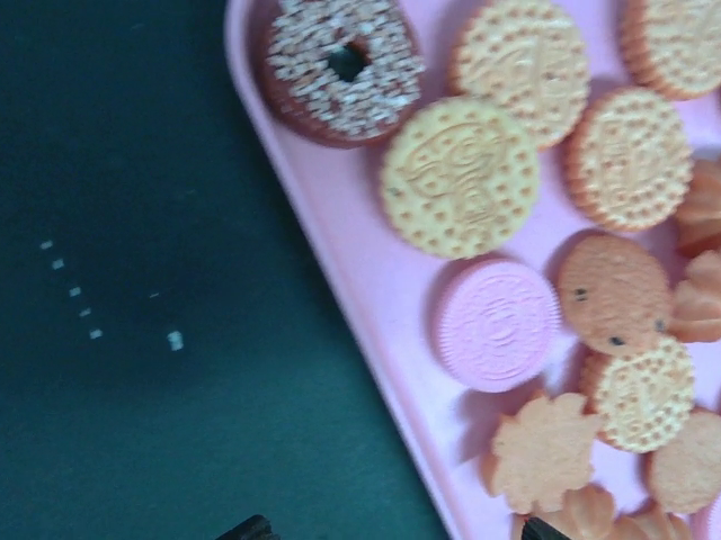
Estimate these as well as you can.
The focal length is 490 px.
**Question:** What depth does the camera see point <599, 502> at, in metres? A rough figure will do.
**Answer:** 0.17

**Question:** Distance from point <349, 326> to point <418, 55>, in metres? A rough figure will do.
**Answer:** 0.08

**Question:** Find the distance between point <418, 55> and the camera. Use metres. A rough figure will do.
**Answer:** 0.13

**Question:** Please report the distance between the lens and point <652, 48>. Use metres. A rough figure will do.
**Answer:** 0.15

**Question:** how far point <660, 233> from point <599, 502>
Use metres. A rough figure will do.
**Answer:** 0.10

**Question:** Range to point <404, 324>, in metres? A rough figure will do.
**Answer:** 0.16

